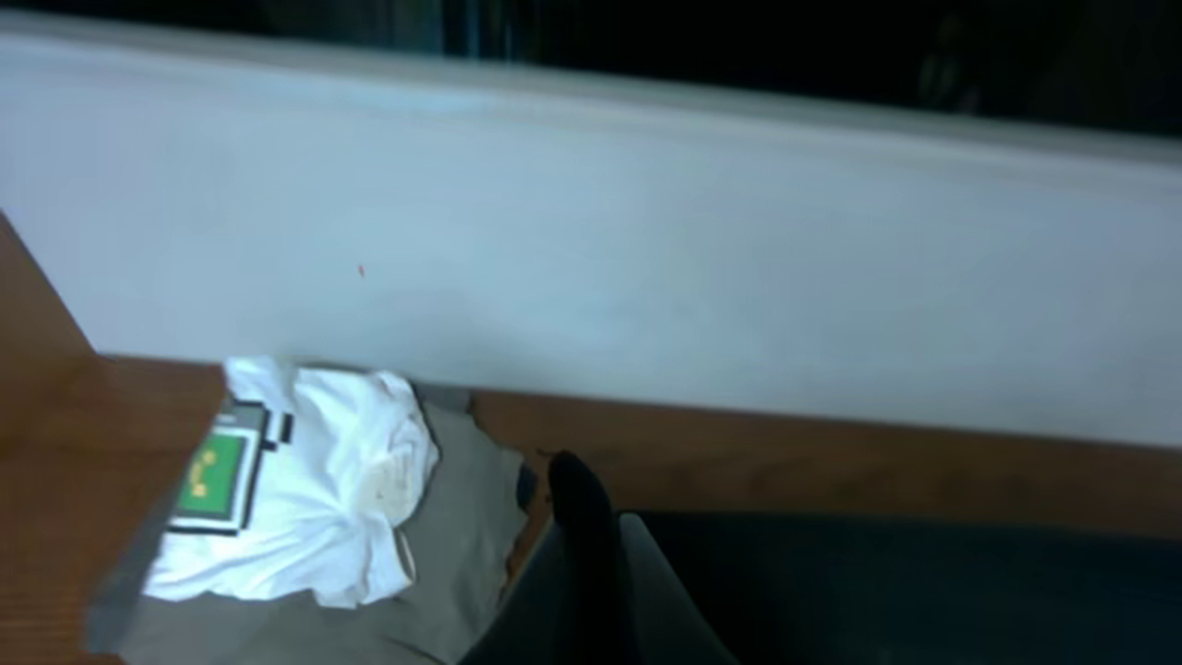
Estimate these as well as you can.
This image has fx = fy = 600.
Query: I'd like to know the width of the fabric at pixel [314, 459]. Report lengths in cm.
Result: 18.0 cm
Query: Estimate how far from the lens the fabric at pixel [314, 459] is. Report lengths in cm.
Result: 51.1 cm
